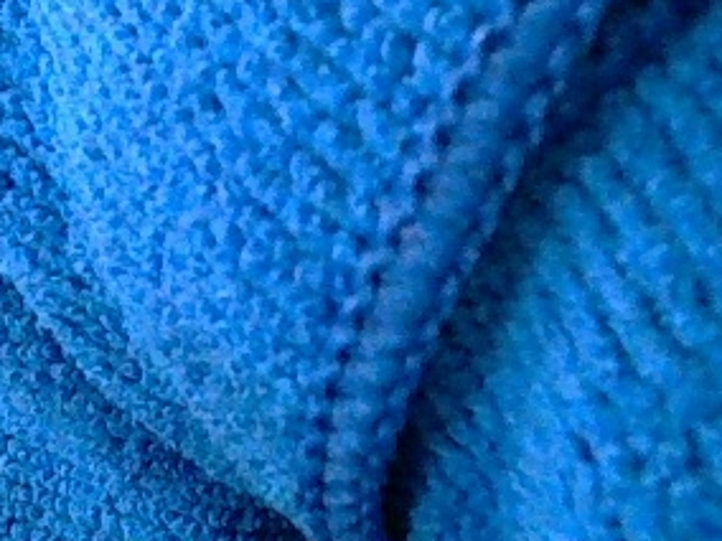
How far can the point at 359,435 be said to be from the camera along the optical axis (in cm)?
5.8

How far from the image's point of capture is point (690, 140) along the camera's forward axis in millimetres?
53

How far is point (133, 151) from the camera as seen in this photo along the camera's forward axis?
62 millimetres

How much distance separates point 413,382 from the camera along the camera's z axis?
57mm

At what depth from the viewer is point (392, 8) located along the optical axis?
0.054 m

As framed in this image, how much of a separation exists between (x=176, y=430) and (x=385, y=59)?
0.113 ft

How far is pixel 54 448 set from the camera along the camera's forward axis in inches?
3.44

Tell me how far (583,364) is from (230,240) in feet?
0.068

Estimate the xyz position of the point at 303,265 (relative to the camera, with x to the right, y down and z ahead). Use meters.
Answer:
(-0.003, 0.000, 0.056)

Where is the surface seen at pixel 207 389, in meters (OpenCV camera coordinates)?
(-0.010, 0.007, 0.063)

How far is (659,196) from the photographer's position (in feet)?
0.172

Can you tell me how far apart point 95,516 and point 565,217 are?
0.175 ft

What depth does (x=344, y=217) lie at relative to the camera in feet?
0.181

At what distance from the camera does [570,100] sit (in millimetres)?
54

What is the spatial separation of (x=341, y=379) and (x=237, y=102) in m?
0.017

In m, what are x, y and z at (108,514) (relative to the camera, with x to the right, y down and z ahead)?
(-0.022, 0.021, 0.087)
